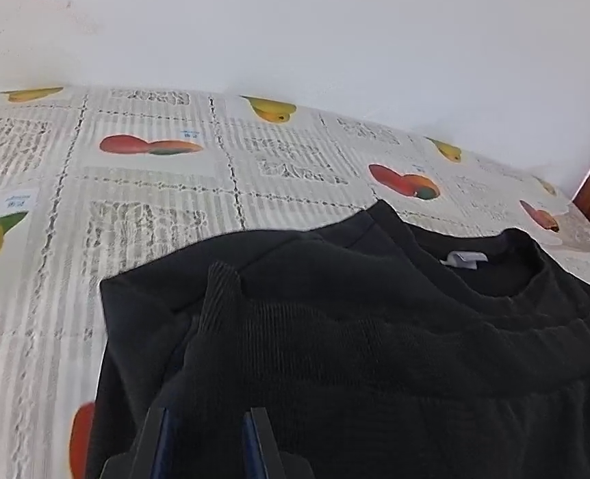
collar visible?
yes
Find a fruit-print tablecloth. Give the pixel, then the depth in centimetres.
x=7, y=331, 16.8 cm
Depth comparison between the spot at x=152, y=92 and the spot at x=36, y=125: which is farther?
the spot at x=152, y=92
